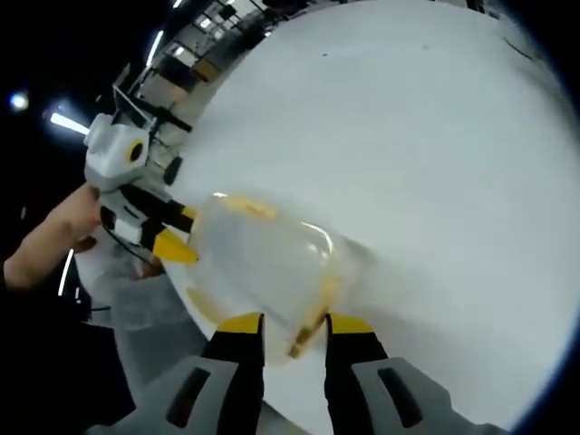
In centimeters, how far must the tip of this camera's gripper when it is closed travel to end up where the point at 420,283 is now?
9.8

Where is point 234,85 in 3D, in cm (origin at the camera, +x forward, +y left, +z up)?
(49.6, 19.4, 45.8)

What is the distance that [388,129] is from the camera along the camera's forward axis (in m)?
0.183

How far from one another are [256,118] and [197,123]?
0.401 meters

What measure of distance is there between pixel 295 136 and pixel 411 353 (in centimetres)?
29.9

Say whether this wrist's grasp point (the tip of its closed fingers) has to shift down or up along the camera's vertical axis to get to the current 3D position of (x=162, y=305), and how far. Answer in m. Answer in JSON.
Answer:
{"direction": "down", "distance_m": 0.124}

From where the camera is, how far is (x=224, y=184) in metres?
0.329

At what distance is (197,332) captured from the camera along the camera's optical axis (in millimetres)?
299

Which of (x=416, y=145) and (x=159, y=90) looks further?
(x=159, y=90)

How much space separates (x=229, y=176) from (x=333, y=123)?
19.9 cm

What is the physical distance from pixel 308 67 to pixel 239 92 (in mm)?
235

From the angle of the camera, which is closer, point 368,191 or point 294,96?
point 368,191

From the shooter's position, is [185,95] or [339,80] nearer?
[339,80]

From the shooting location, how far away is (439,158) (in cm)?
14.4

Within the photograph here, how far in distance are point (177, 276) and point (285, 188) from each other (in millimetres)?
318

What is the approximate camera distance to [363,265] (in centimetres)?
16.7

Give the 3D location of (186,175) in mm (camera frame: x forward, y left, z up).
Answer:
(463, 295, 133)

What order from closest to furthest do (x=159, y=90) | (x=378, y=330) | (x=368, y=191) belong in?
1. (x=378, y=330)
2. (x=368, y=191)
3. (x=159, y=90)

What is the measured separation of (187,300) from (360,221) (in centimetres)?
34.4

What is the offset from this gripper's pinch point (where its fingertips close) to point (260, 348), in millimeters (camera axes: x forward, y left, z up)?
(-57, 26, 0)

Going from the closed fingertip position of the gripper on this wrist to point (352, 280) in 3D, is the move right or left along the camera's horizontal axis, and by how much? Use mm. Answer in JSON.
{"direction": "right", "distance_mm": 44}

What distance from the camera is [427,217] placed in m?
0.143

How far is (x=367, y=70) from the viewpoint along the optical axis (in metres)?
0.219

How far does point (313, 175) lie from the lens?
225mm

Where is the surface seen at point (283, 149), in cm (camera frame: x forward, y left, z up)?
(26.6, 1.4, 10.7)

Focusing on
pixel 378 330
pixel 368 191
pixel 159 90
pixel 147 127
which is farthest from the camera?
pixel 159 90

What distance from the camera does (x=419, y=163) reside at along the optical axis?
157 mm
